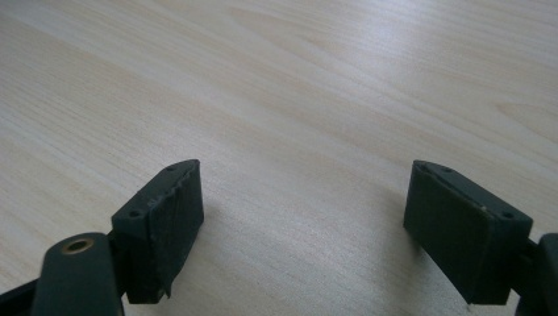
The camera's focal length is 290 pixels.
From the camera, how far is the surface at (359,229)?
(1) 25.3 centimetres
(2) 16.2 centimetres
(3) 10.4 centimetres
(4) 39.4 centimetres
(3)
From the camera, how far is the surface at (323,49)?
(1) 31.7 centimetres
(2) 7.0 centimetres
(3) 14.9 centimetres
(3)
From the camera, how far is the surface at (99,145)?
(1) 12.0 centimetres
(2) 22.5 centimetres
(1)
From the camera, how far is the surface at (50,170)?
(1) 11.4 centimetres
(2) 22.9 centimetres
(1)
